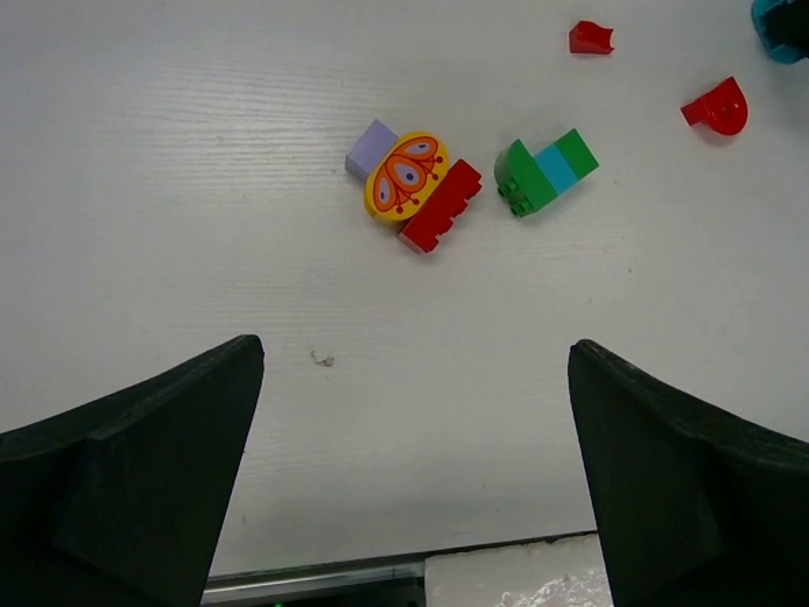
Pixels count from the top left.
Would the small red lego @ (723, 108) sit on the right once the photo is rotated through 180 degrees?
No.
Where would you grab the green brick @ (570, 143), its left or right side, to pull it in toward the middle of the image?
Left.
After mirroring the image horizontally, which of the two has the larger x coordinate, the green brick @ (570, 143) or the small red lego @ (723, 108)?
The green brick.
